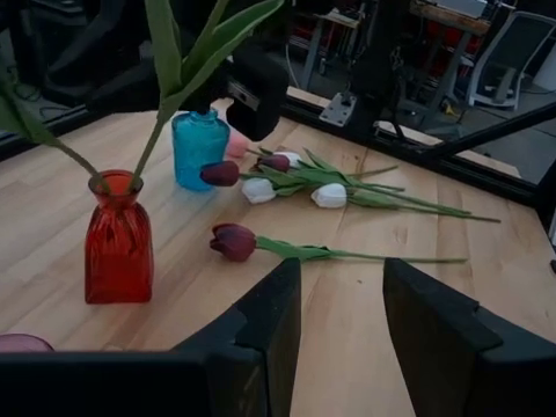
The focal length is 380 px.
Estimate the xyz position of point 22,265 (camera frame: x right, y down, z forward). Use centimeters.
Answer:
(-22.9, 5.2, 35.6)

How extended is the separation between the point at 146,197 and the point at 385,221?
0.319 metres

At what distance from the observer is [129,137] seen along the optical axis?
0.568m

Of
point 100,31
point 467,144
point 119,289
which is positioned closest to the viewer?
point 100,31

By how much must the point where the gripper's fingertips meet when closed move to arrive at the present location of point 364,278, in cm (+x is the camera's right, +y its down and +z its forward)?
(8.1, 6.1, 32.0)

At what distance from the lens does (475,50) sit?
266.6 centimetres

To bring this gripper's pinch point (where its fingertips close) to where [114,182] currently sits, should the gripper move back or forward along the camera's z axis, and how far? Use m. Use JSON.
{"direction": "forward", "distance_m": 0.194}

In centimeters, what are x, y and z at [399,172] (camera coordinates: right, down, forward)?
(21.9, -6.6, 66.3)

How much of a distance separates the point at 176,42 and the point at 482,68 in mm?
3034

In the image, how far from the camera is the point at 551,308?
450 millimetres

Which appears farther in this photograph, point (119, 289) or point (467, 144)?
point (467, 144)

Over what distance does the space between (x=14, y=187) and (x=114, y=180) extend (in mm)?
209

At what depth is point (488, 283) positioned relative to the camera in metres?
0.464

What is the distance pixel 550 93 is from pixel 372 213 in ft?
18.406

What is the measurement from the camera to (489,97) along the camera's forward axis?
2.756 meters

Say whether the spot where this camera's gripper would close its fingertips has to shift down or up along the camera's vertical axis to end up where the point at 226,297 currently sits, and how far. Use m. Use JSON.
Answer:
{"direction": "down", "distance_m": 0.066}

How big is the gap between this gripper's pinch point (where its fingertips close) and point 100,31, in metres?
0.247

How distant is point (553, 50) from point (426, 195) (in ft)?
17.776

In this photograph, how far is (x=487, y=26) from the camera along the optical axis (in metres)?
2.162

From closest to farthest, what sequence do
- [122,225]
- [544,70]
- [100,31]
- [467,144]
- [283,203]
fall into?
[100,31] → [122,225] → [283,203] → [467,144] → [544,70]

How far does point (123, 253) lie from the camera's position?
0.317 meters

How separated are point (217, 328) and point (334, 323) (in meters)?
0.323

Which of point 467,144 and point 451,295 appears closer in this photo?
point 451,295

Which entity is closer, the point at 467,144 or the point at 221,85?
the point at 221,85

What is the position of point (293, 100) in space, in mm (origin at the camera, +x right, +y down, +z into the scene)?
(33, -224, 778)

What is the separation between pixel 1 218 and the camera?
15.60 inches

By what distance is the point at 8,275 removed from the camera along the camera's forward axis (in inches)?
13.61
